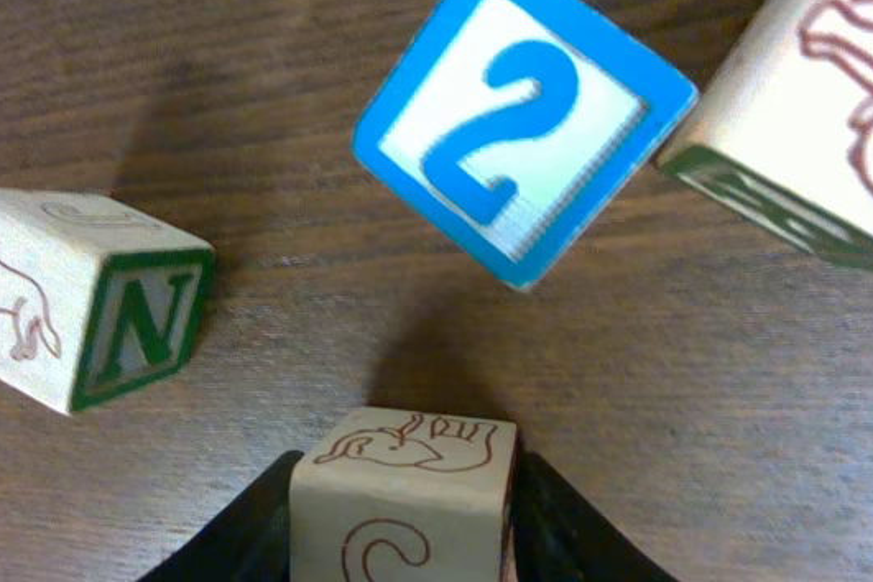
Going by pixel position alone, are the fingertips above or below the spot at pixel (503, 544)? above
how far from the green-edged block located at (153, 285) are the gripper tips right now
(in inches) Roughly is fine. ~2 in
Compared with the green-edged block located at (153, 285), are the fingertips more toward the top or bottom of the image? bottom
